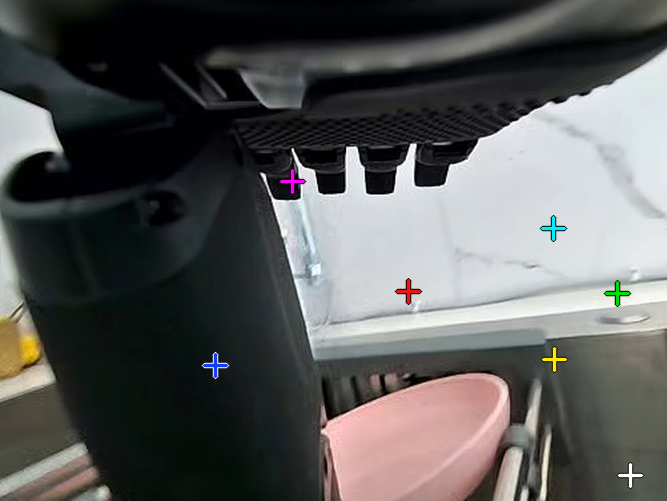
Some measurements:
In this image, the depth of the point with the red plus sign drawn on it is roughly 45.1 cm.
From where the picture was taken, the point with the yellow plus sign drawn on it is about 23.7 cm away.
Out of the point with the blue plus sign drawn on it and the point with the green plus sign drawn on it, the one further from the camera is the point with the green plus sign drawn on it.
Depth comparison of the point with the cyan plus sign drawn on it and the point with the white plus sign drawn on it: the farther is the point with the cyan plus sign drawn on it.
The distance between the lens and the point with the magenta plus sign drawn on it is 12.9 cm.
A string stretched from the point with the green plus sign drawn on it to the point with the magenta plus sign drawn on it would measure 33.3 cm.
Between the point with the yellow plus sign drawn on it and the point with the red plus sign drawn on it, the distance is 22.0 cm.
